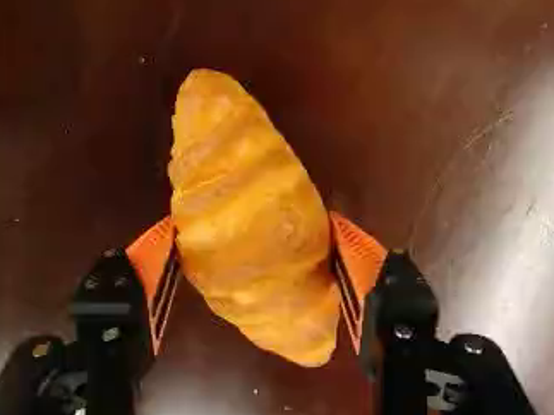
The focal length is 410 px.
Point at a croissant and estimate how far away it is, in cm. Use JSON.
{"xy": [254, 227], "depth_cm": 15.6}
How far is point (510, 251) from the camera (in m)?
0.201
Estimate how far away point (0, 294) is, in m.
0.213
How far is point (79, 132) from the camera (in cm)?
19.5
